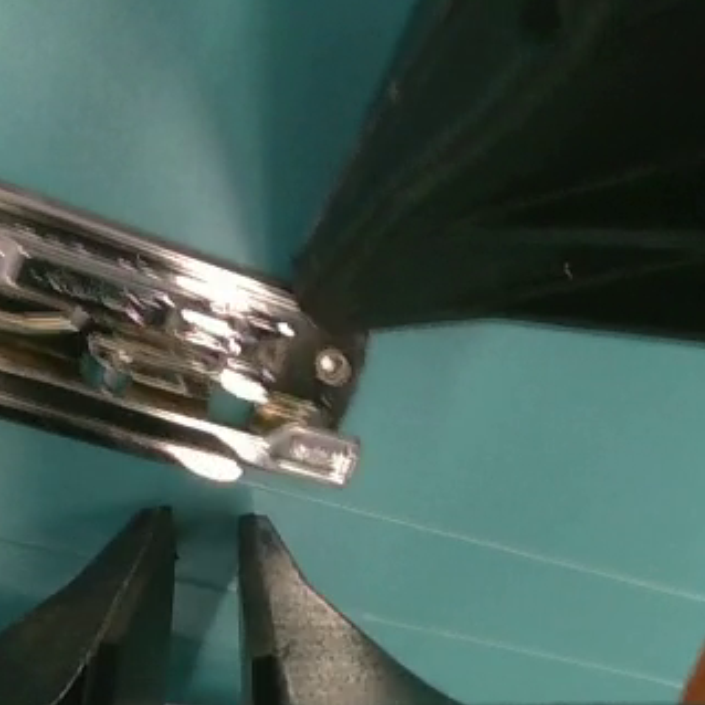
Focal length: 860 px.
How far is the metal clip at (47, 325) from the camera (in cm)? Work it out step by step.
Physical size ≈ 3.3 cm
Edge pixels: (22, 418), (79, 214)
Apparent size = √((79 − 22)² + (418 − 214)²) = 212 px
Depth = focal length × physical size / apparent size = 860 × 3.3 / 212 = 13.4 cm
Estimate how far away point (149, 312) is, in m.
0.137
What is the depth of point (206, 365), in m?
0.141
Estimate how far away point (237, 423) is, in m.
0.146
